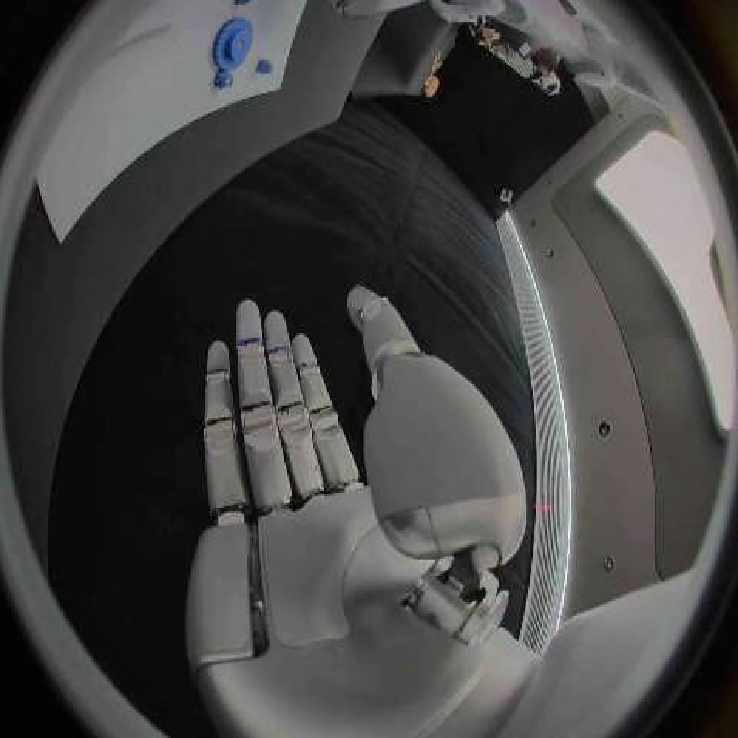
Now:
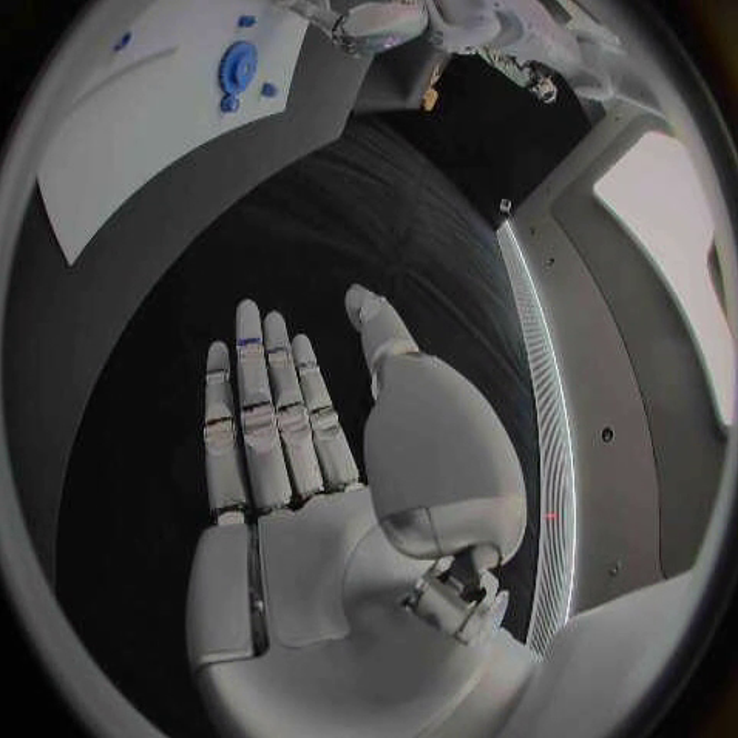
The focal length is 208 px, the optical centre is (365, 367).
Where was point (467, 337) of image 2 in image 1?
[465, 326]
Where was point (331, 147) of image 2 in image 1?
[328, 131]
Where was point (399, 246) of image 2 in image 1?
[397, 232]
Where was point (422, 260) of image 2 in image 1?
[421, 247]
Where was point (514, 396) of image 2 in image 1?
[512, 387]
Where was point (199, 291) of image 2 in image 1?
[192, 276]
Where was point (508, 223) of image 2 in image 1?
[508, 213]
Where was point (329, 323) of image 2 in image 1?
[325, 309]
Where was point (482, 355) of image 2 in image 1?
[480, 346]
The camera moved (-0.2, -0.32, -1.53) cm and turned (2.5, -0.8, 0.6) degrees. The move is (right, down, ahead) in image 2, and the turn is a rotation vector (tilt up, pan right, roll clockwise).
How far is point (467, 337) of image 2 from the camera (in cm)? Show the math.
In image 1: (465, 326)
Lens distortion: too large to triangulate
Depth by eye ≈ 105.6 cm
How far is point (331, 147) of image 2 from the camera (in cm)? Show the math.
In image 1: (328, 131)
Lens distortion: too large to triangulate
Depth by eye ≈ 112.9 cm
